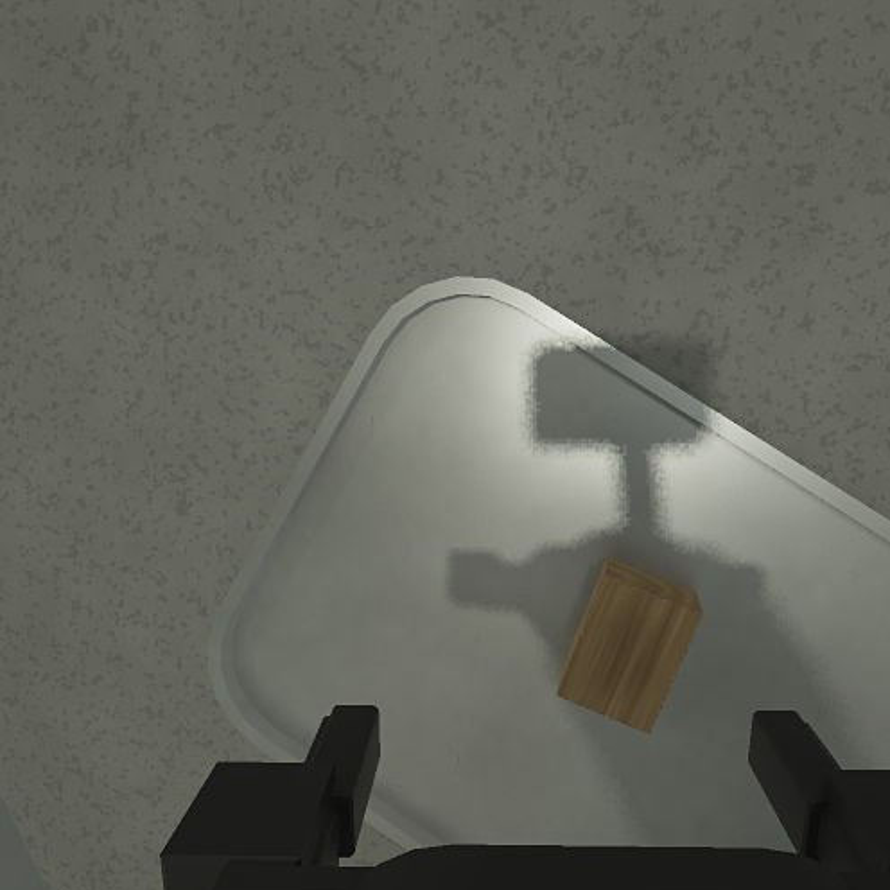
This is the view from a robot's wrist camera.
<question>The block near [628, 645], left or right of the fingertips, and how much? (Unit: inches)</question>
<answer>1.4 inches to the right</answer>
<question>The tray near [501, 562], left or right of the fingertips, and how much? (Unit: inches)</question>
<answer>0.5 inches to the left</answer>
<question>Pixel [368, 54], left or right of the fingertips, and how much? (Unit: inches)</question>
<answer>2.5 inches to the left</answer>
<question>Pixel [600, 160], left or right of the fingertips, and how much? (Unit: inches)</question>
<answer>1.0 inches to the right</answer>
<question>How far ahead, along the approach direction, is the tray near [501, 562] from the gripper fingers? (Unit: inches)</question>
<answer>Approximately 6.2 inches</answer>
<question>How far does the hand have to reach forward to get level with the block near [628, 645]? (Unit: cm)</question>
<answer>Approximately 12.1 centimeters</answer>
